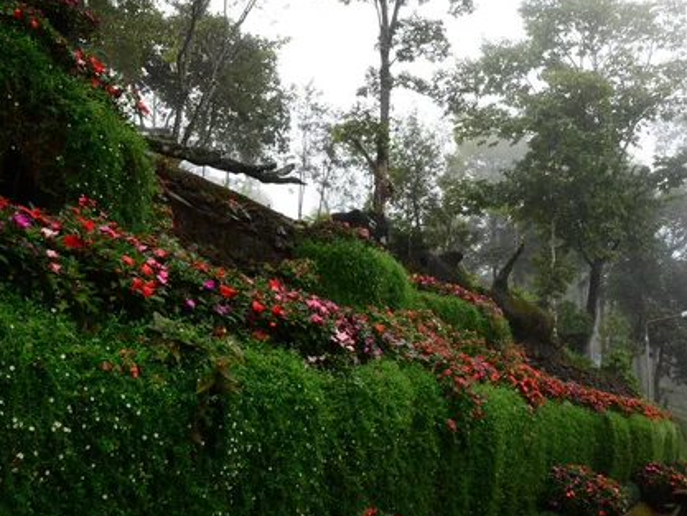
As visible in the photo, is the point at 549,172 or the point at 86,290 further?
the point at 549,172

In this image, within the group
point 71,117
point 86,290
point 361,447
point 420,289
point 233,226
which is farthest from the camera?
point 420,289

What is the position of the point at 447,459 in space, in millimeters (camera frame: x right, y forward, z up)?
(960, 5464, -1859)

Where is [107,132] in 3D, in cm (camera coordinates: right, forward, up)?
(-202, 522, 107)

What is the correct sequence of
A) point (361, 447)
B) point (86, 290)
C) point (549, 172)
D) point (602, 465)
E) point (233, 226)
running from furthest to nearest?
point (549, 172)
point (602, 465)
point (233, 226)
point (361, 447)
point (86, 290)

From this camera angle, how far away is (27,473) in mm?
2286

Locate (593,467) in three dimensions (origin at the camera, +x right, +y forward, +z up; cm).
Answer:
(459, 1081, -384)

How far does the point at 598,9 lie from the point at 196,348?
29.9 metres

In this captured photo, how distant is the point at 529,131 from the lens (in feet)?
81.2

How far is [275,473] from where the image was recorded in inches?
134

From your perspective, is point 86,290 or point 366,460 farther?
point 366,460

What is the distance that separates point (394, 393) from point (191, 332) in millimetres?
1937

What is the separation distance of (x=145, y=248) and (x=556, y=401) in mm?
7642

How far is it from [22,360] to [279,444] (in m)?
1.54

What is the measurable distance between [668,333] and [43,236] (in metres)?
37.3

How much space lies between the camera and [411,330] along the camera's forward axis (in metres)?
7.21

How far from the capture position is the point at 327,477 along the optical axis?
4.04 m

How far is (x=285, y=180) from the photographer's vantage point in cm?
934

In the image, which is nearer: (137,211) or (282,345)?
(282,345)

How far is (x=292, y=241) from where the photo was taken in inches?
365

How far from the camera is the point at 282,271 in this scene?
8.26 meters

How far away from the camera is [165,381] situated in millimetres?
2975

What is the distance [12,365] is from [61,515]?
0.64 metres
